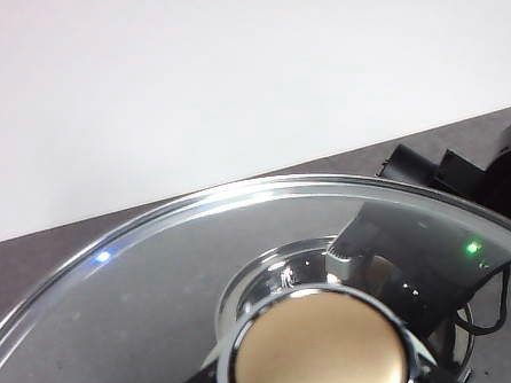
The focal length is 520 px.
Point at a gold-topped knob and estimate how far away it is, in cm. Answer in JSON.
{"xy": [322, 360], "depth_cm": 10.3}
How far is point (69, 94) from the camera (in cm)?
70.1
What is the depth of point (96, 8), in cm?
65.0
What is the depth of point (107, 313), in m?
0.194
